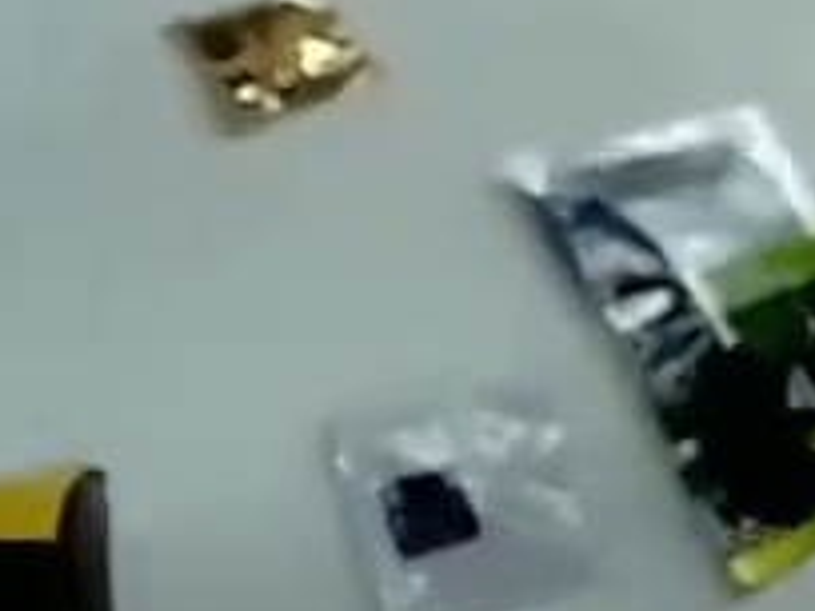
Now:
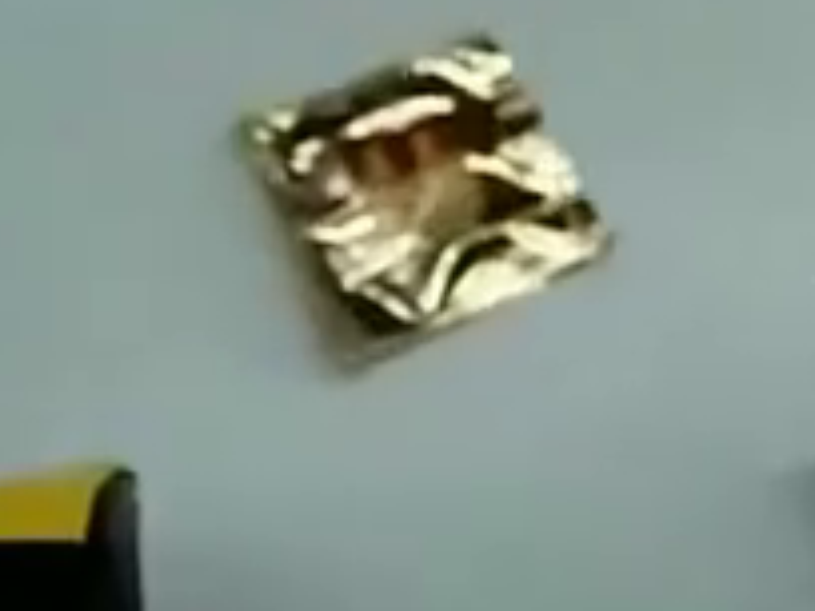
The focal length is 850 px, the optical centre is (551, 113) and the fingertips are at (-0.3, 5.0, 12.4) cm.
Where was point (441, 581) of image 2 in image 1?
[291, 232]
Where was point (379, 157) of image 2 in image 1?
[252, 37]
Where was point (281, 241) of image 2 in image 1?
[196, 76]
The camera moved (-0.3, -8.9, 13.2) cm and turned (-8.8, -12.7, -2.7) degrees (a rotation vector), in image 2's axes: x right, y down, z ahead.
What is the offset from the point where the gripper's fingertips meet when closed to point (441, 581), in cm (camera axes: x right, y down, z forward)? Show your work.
In image 1: (291, 232)
Lens distortion: too large to triangulate
Depth: about 13.3 cm
Right of the camera: about -2.0 cm
Down from the camera: about 8.3 cm
From the fingertips = (right, down, depth) - fingertips = (-2.0, 8.3, 13.3) - (-0.3, 5.0, 12.4) = (-1.7, 3.3, 0.9) cm
Between the fingers? no
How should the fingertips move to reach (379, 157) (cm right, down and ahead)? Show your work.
In image 1: (252, 37)
Lens distortion: small
Without the rotation = (252, 37) rotated by (8.8, 12.7, 2.7) degrees = (453, -100)
Parallax in y = -100 - 157 = -257 px
Pixels from centre = -100 - 113 = -213 px
Depth = (focal length * move down - pixels from centre * move ahead) / parallax = (850 * (-8.9) - (-213) * 13.2) / (-257) = (-7565 - (-2811.6)) / (-257) = -4753.4 / (-257) = 18.5 cm
Right of the camera = (x - centre x) * depth / focal length = (379 - 551) * 18.5 / 850 = -3.7 cm
Down from the camera = (y - centre y) * depth / focal length = (157 - 113) * 18.5 / 850 = 1.0 cm
From the fingertips = (right, down, depth) - fingertips = (-3.7, 1.0, 18.5) - (-0.3, 5.0, 12.4) = (-3.4, -4.0, 6.1) cm
Between the fingers? no
